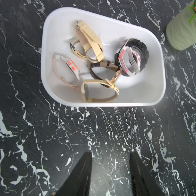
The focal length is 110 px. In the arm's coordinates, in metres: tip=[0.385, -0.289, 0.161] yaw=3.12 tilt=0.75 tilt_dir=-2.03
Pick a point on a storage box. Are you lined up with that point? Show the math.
Storage box: pixel (153, 95)
Where the gripper would land if lowered straight down: (86, 135)
Gap right in the picture ~ 0.142 m
Gap up in the picture ~ 0.080 m
Picture right, in the arm's axes = (cos(yaw), sin(yaw)) = (cos(3.12), sin(3.12)) = (-1.000, 0.022)
Picture up, in the arm's axes = (-sin(yaw), cos(yaw)) = (-0.022, -1.000)
Move = gap right * picture right + gap up * picture up = 0.142 * (-1.000, 0.022) + 0.080 * (-0.022, -1.000) = (-0.144, -0.077) m
Target = tip + move = (0.385, -0.289) + (-0.144, -0.077) = (0.241, -0.366) m
Distance to move = sqrt((-0.144)**2 + (-0.077)**2) = 0.163 m
Lined up (within 0.02 m)? 0.163 >= 0.02, so no
